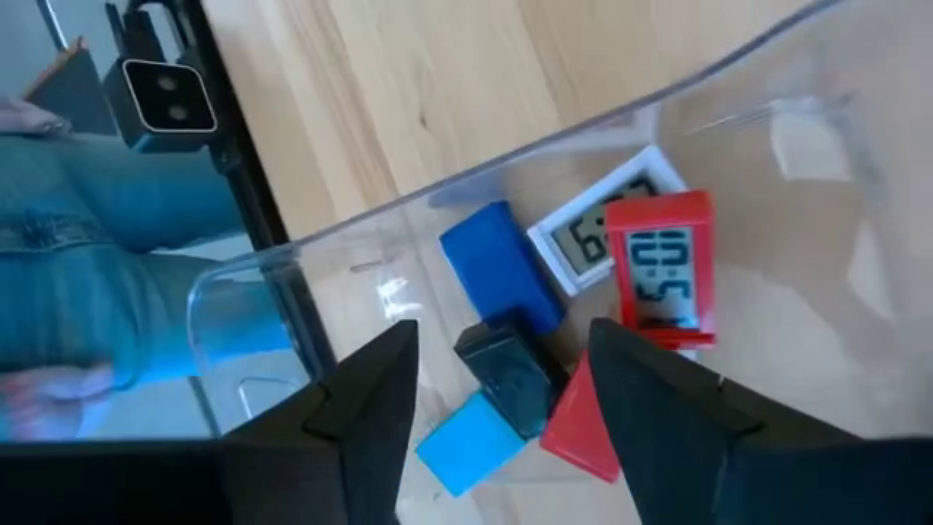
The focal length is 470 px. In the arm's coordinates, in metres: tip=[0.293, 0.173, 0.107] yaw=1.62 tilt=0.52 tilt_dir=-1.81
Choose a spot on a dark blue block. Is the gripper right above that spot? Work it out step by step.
Dark blue block: pixel (500, 263)
Where the gripper would land: (608, 258)
Gap right in the image ≈ -0.047 m
Gap up in the image ≈ -0.007 m
Image right, in the arm's axes = (cos(yaw), sin(yaw)) = (cos(1.62), sin(1.62)) = (-0.049, 0.999)
Image up, in the arm's axes = (-sin(yaw), cos(yaw)) = (-0.999, -0.049)
Move = gap right · image right + gap up · image up = -0.047 · (-0.049, 0.999) + (-0.007) · (-0.999, -0.049) = (0.009, -0.047) m
New position = tip + move = (0.293, 0.173) + (0.009, -0.047) = (0.302, 0.126) m
Length of the move = √(0.009² + (-0.047)²) = 0.048 m
Lined up (within 0.02 m)? 0.048 ≥ 0.02, so no
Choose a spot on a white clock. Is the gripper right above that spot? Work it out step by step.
White clock: pixel (591, 232)
Where the gripper would land: (608, 258)
Gap right in the image ≈ -0.007 m
Gap up in the image ≈ 0.010 m
Image right, in the arm's axes = (cos(yaw), sin(yaw)) = (cos(1.62), sin(1.62)) = (-0.049, 0.999)
Image up, in the arm's axes = (-sin(yaw), cos(yaw)) = (-0.999, -0.049)
Move = gap right · image right + gap up · image up = -0.007 · (-0.049, 0.999) + 0.010 · (-0.999, -0.049) = (-0.010, -0.007) m
New position = tip + move = (0.293, 0.173) + (-0.010, -0.007) = (0.283, 0.166) m
Length of the move = √((-0.010)² + (-0.007)²) = 0.012 m
Lined up (within 0.02 m)? 0.012 < 0.02, so yes
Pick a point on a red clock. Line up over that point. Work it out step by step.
Red clock: pixel (662, 273)
Where the gripper would land: (608, 258)
Gap right in the image ≈ 0.023 m
Gap up in the image ≈ 0.000 m
Image right, in the arm's axes = (cos(yaw), sin(yaw)) = (cos(1.62), sin(1.62)) = (-0.049, 0.999)
Image up, in the arm's axes = (-sin(yaw), cos(yaw)) = (-0.999, -0.049)
Move = gap right · image right + gap up · image up = 0.023 · (-0.049, 0.999) + 0.000 · (-0.999, -0.049) = (-0.001, 0.023) m
New position = tip + move = (0.293, 0.173) + (-0.001, 0.023) = (0.292, 0.196) m
Length of the move = √((-0.001)² + 0.023²) = 0.023 m
Lined up before moving (within 0.02 m)? 0.023 ≥ 0.02, so no
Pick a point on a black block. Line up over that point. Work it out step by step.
Black block: pixel (506, 374)
Where the gripper would land: (608, 258)
Gap right in the image ≈ -0.039 m
Gap up in the image ≈ -0.054 m
Image right, in the arm's axes = (cos(yaw), sin(yaw)) = (cos(1.62), sin(1.62)) = (-0.049, 0.999)
Image up, in the arm's axes = (-sin(yaw), cos(yaw)) = (-0.999, -0.049)
Move = gap right · image right + gap up · image up = -0.039 · (-0.049, 0.999) + (-0.054) · (-0.999, -0.049) = (0.056, -0.036) m
New position = tip + move = (0.293, 0.173) + (0.056, -0.036) = (0.349, 0.137) m
Length of the move = √(0.056² + (-0.036)²) = 0.067 m
Lined up before moving (within 0.02 m)? 0.067 ≥ 0.02, so no
